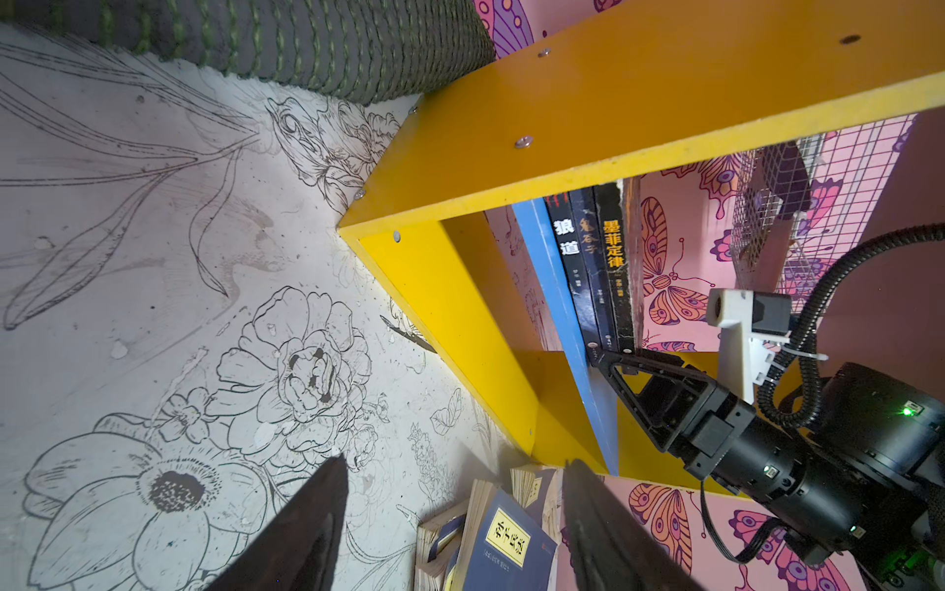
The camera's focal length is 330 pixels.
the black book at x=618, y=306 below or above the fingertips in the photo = above
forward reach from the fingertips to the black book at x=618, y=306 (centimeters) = 16
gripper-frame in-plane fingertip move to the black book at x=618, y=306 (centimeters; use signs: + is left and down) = (-13, 4)
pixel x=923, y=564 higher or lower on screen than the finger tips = lower
